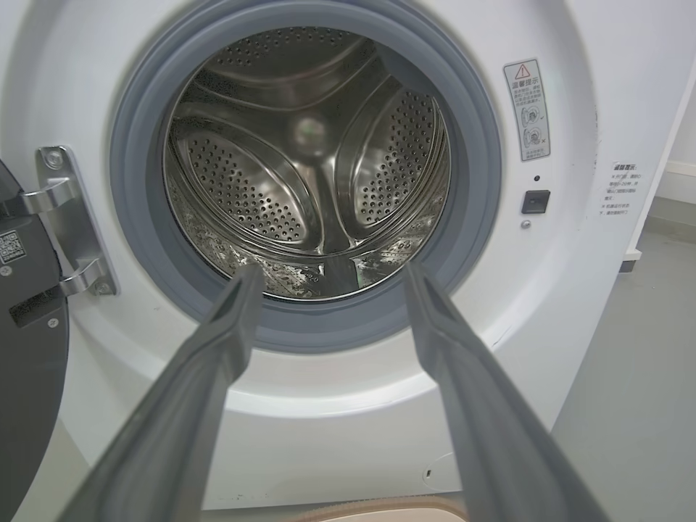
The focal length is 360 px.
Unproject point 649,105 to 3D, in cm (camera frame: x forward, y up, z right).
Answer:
(27.4, 12.3, 23.9)

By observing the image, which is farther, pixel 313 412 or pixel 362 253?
pixel 362 253

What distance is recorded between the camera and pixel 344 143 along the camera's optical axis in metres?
0.663

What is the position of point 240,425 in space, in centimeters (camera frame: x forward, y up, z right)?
(42.0, -19.4, -12.7)

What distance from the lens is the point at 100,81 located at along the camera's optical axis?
0.832ft

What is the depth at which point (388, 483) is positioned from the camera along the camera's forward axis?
0.514m

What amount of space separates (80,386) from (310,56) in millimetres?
562

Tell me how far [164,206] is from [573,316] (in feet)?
1.427

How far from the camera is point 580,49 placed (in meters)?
0.253

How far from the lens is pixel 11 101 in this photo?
0.242 metres

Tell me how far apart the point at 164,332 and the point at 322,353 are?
0.557 feet

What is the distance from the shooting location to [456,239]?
1.141 ft

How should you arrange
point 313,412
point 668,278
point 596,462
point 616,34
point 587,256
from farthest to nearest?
1. point 668,278
2. point 596,462
3. point 313,412
4. point 587,256
5. point 616,34

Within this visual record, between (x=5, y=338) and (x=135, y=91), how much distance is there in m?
0.209

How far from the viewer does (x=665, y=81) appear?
0.872ft

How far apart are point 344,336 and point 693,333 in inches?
38.92

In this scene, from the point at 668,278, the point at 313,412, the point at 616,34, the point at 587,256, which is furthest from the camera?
the point at 668,278

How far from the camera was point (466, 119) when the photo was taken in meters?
0.286

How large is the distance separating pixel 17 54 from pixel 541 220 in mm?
440

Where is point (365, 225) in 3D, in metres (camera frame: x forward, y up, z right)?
(0.745, 0.075, 0.035)

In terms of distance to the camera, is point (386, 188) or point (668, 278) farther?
point (668, 278)

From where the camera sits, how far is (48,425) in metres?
0.293
